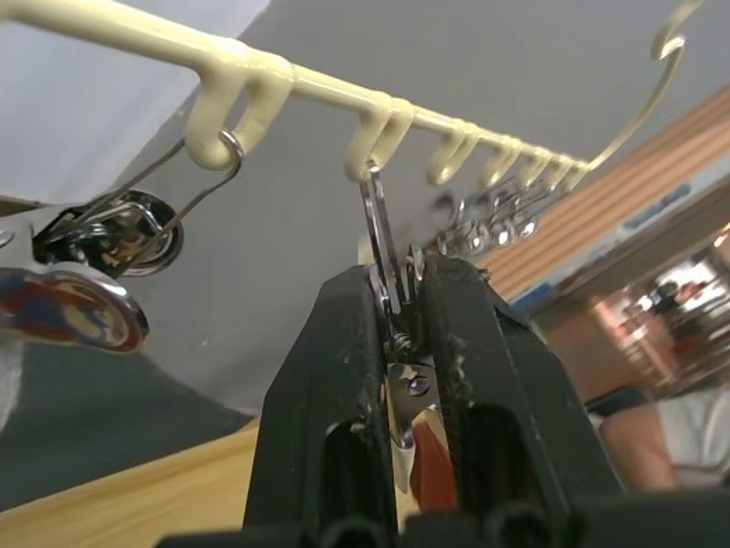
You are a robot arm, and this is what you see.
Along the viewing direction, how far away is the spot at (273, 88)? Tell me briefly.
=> It's 0.093 m away.
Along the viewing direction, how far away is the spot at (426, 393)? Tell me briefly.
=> It's 0.099 m away.
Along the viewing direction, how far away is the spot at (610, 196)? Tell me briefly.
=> It's 0.462 m away.
